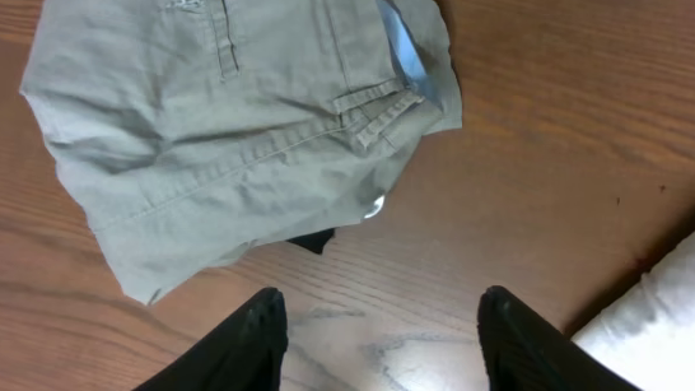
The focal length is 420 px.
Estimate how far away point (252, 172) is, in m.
0.25
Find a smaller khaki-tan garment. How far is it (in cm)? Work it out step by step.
Position in the image: (234, 116)
Edge pixels: (56, 165), (435, 9)
Apparent span = sqrt((435 - 56)^2 + (165 - 9)^2) = 410 px
Physical span: about 28.6 cm
Depth = focal length * physical span / apparent span = 420 * 28.6 / 410 = 29.3 cm
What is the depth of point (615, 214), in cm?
35.8
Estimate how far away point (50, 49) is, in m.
0.27
